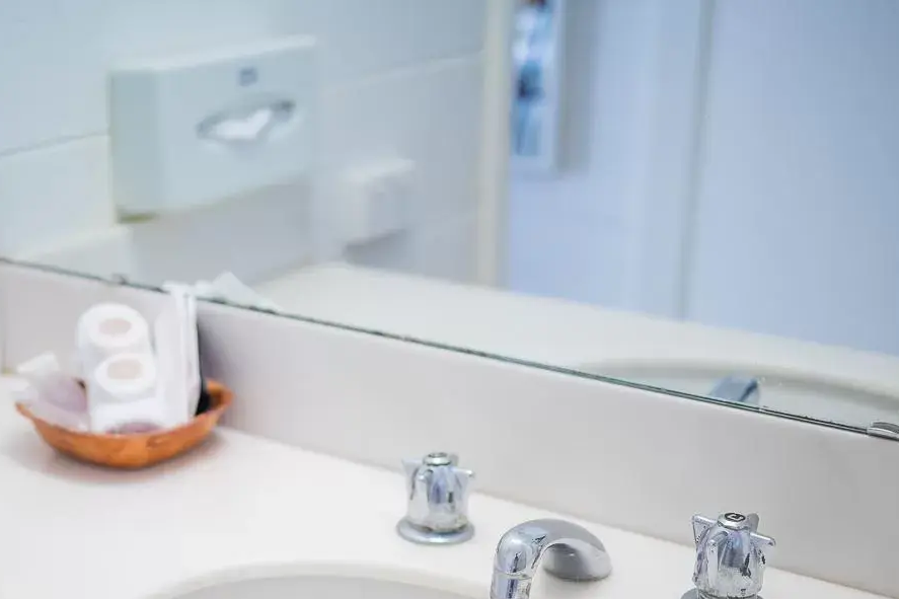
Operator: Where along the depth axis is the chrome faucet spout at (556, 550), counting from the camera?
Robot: 126cm
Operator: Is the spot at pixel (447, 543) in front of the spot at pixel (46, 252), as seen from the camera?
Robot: yes
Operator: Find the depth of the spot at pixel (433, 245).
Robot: 140cm
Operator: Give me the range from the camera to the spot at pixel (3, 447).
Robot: 147cm
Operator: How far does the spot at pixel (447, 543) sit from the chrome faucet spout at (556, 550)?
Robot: 8cm
